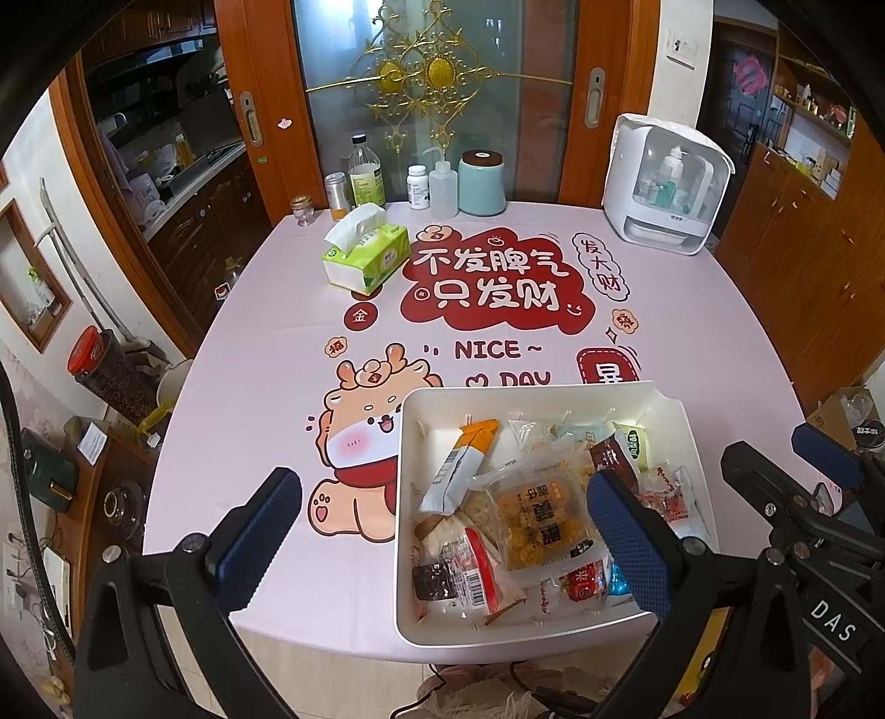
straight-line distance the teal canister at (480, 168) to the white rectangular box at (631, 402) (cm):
54.0
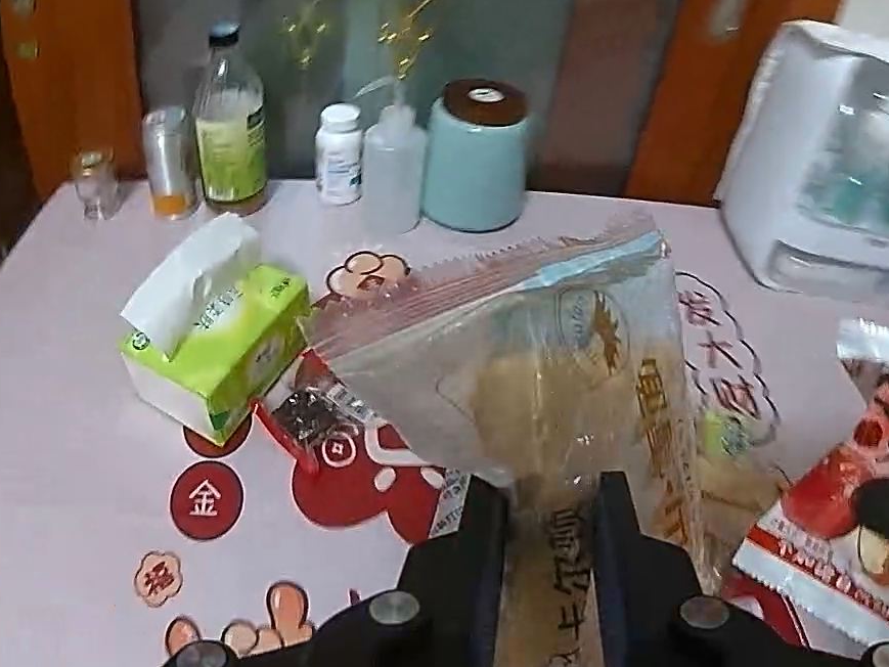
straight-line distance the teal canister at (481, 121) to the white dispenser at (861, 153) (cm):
40.1
